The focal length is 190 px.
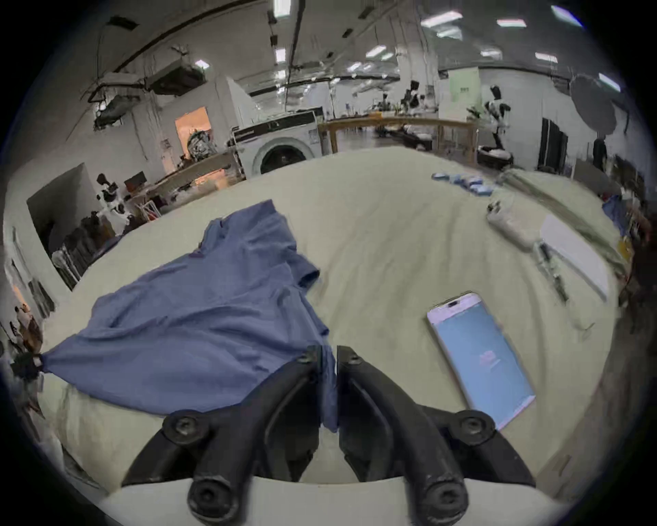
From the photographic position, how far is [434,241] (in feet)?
0.918

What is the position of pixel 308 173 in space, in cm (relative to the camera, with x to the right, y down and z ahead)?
(-7.5, -33.3, 67.5)

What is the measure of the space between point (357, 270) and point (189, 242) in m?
0.452

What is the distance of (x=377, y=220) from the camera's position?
35.0 centimetres

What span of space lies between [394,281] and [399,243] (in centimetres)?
7.8

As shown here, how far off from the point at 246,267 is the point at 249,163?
124.6 cm

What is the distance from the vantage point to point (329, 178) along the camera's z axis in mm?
587

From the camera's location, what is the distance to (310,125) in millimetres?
1137

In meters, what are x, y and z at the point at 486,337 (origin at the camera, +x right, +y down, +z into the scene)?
(0.168, 0.079, 0.153)

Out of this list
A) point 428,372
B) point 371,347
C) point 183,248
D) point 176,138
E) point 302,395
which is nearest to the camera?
point 302,395

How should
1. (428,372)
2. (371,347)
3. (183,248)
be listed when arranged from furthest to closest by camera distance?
(183,248)
(371,347)
(428,372)

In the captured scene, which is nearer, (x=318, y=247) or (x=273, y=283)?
(x=273, y=283)

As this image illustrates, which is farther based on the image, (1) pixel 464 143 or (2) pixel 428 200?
(1) pixel 464 143

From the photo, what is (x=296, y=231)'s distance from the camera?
1.201 feet

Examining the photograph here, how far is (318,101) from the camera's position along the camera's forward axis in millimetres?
5891

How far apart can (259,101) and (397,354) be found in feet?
27.978

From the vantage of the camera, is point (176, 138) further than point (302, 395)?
Yes

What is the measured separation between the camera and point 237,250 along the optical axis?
0.331 metres

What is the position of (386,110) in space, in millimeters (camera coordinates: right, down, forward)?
(557, -1479, 1449)

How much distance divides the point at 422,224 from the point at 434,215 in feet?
0.150

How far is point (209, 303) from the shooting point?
0.804ft

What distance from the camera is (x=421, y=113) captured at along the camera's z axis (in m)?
2.859

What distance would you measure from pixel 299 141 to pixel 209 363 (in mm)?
1420
